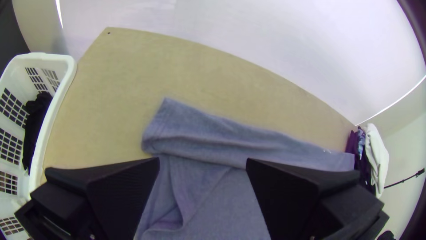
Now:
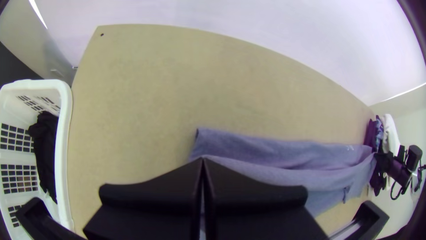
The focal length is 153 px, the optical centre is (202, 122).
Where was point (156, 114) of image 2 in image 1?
[136, 88]
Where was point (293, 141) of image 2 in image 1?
[257, 128]
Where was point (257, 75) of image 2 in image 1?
[223, 72]
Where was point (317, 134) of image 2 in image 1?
[285, 129]
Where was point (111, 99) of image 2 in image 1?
[105, 74]
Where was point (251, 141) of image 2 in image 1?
[211, 117]
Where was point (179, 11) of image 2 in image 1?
[171, 27]
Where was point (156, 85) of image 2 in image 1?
[140, 69]
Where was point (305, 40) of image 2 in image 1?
[278, 55]
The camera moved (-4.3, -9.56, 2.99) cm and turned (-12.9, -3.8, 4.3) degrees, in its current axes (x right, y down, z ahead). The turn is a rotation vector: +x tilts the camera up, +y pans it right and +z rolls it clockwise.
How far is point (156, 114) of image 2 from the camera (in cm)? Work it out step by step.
Match in image 1: (136, 88)
Lens distortion: too large to triangulate
Depth by eye: about 20.5 cm
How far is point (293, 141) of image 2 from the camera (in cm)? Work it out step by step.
Match in image 1: (257, 128)
Lens distortion: too large to triangulate
Depth by eye: about 24.4 cm
